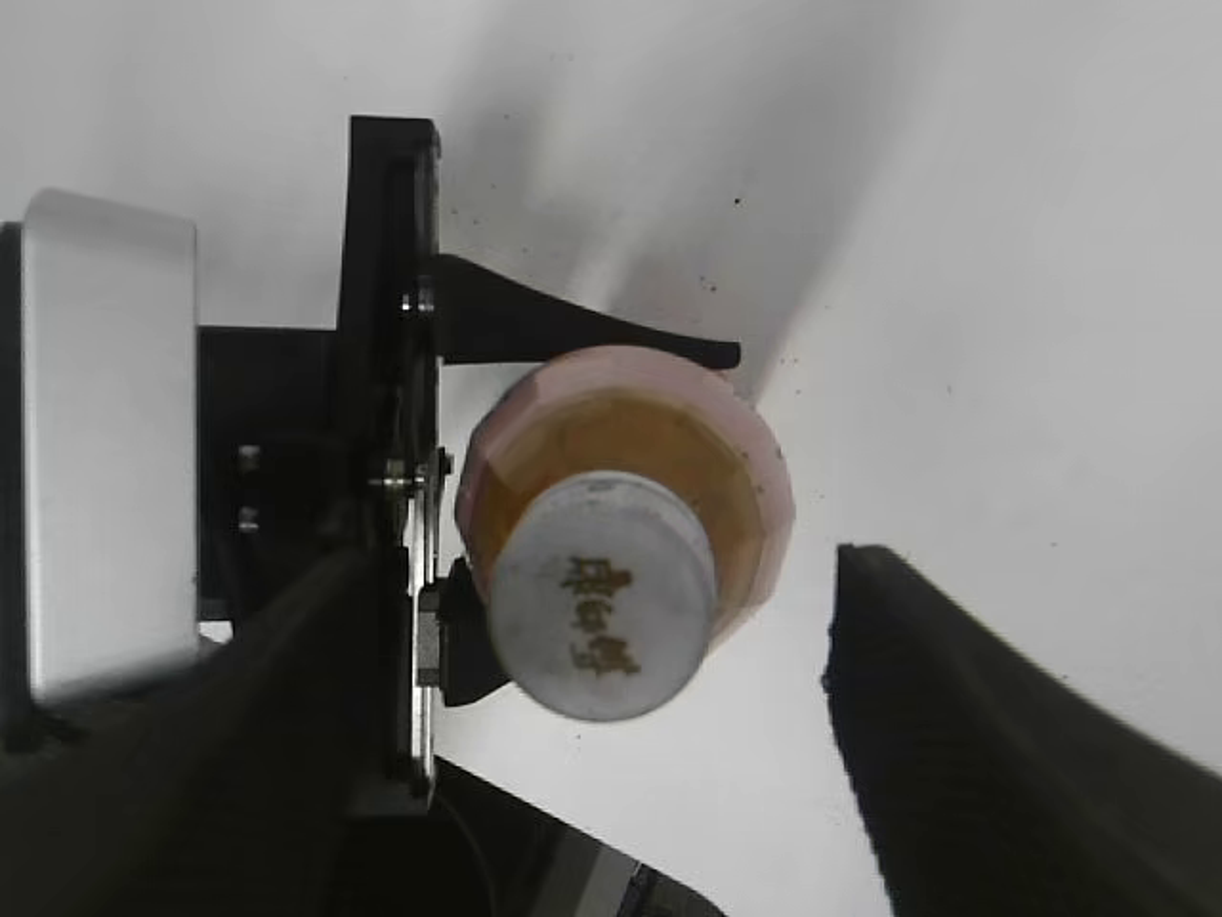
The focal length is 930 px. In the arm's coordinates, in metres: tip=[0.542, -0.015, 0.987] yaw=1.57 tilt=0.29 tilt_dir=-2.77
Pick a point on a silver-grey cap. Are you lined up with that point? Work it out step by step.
Silver-grey cap: pixel (602, 619)
Where the gripper would land: (607, 620)
Offset right in the picture ≈ 0.001 m
Offset up in the picture ≈ 0.005 m
Picture right, in the arm's axes = (cos(yaw), sin(yaw)) = (cos(1.57), sin(1.57)) = (0.001, 1.000)
Picture up, in the arm's axes = (-sin(yaw), cos(yaw)) = (-1.000, 0.001)
Move = offset right * picture right + offset up * picture up = 0.001 * (0.001, 1.000) + 0.005 * (-1.000, 0.001) = (-0.005, 0.001) m
New position = tip + move = (0.542, -0.015) + (-0.005, 0.001) = (0.537, -0.014) m
Distance to move = sqrt((-0.005)^2 + 0.001^2) = 0.005 m
Lined up (within 0.02 m)? 0.005 < 0.02, so yes
